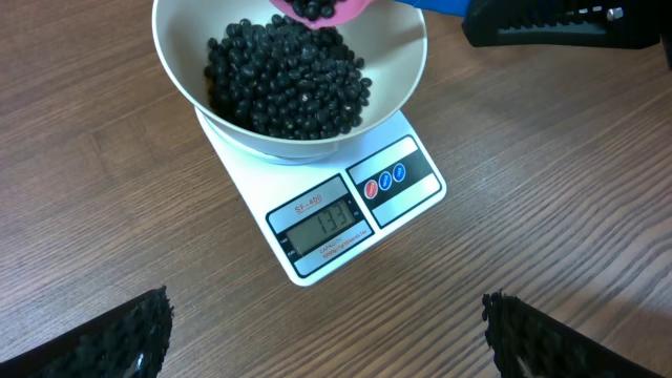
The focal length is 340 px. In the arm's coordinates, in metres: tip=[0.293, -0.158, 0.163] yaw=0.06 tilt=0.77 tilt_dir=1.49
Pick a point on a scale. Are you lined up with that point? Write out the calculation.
Scale: pixel (408, 200)
Where the gripper would land, going straight down: (305, 301)
Offset right in the picture ≈ 0.081 m
Offset up in the picture ≈ 0.080 m
Picture right, in the arm's axes = (cos(yaw), sin(yaw)) = (cos(0.06), sin(0.06)) = (0.998, 0.060)
Picture up, in the arm's axes = (-sin(yaw), cos(yaw)) = (-0.060, 0.998)
Move = offset right * picture right + offset up * picture up = 0.081 * (0.998, 0.060) + 0.080 * (-0.060, 0.998) = (0.076, 0.085) m
Target = tip + move = (0.293, -0.158) + (0.076, 0.085) = (0.369, -0.073) m
Length of the move = sqrt(0.076^2 + 0.085^2) = 0.114 m
Lined up (within 0.02 m)? 0.114 >= 0.02, so no
